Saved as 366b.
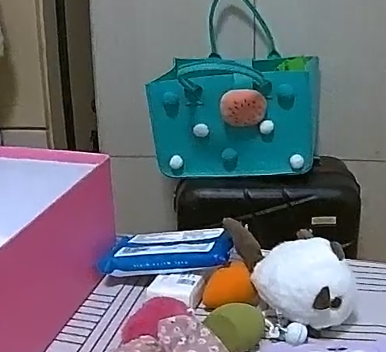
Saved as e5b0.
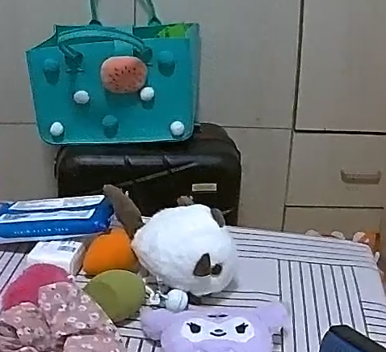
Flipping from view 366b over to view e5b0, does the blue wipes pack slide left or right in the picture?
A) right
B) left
B
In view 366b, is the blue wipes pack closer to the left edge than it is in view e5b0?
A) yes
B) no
B
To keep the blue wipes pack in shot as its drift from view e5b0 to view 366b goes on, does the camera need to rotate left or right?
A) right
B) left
A
